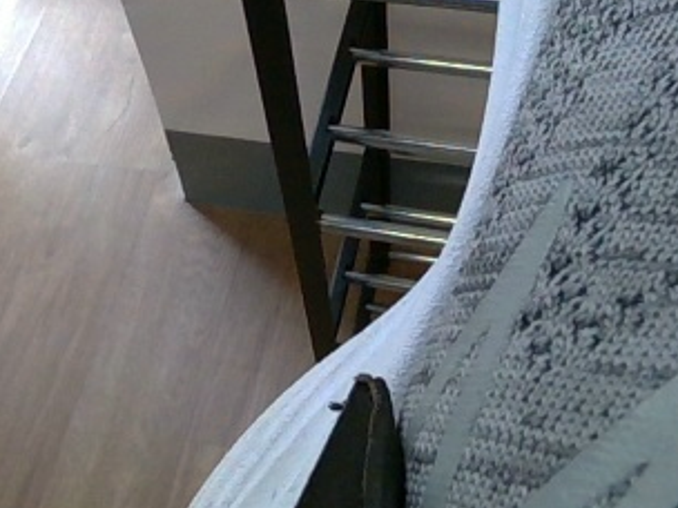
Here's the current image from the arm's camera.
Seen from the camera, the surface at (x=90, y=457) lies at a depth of 72.8 centimetres.
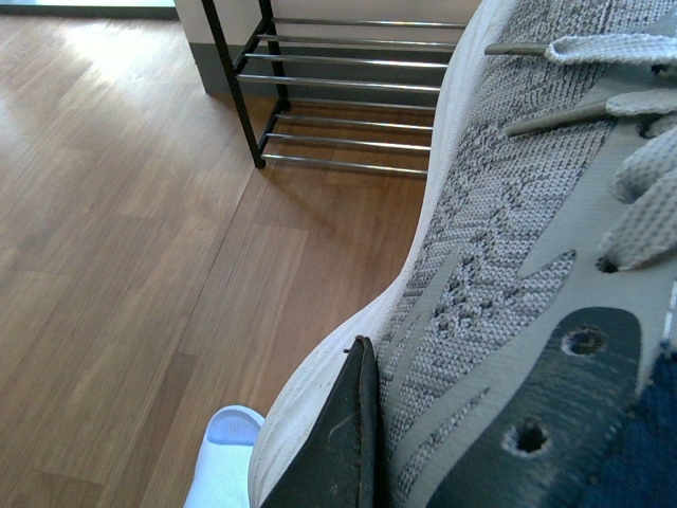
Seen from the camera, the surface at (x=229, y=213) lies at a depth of 78.4 centimetres.
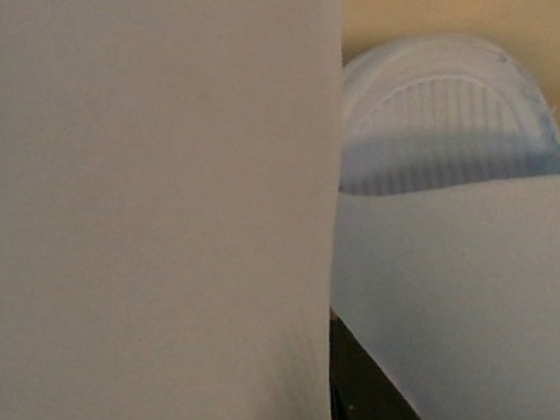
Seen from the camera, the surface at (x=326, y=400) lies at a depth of 7.4 centimetres.
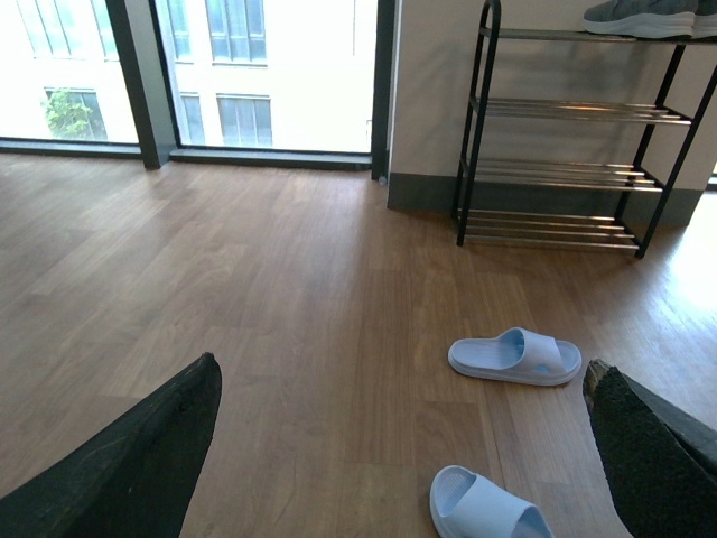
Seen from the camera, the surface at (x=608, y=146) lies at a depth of 120.3 centimetres.
